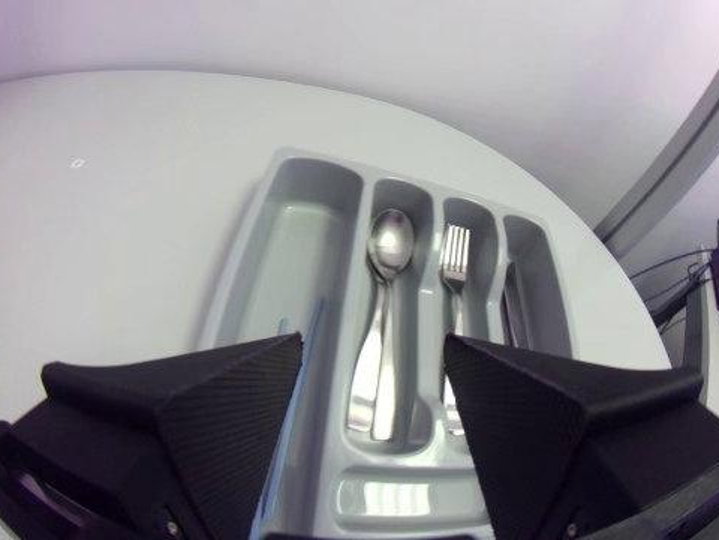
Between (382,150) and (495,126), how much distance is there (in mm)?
279

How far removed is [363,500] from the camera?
18.6cm

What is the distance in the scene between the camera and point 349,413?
227 mm

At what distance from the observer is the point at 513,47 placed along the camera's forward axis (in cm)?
42.4

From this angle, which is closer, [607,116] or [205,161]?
[205,161]

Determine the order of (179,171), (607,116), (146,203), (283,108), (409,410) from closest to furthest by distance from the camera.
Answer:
(409,410) → (146,203) → (179,171) → (283,108) → (607,116)

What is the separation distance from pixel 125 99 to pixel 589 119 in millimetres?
820

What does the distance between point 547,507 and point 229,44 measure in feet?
2.04

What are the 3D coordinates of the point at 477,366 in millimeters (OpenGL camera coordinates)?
(31, -26, -85)

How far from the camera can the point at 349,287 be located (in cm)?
22.8

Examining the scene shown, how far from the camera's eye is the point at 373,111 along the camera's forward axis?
480 millimetres

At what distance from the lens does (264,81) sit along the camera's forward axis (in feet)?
1.54

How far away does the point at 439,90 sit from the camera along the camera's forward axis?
508mm

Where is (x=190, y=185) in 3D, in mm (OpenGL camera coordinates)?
(-176, 85, -316)

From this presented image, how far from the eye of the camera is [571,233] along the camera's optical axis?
1.412 feet

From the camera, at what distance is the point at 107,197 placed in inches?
11.05

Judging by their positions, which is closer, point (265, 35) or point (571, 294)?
point (571, 294)

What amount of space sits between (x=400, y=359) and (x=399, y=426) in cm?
5.3

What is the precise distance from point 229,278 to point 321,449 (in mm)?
120

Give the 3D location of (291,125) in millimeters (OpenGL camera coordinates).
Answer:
(-91, 188, -412)

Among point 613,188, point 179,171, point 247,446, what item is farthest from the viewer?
point 613,188

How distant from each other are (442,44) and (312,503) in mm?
581
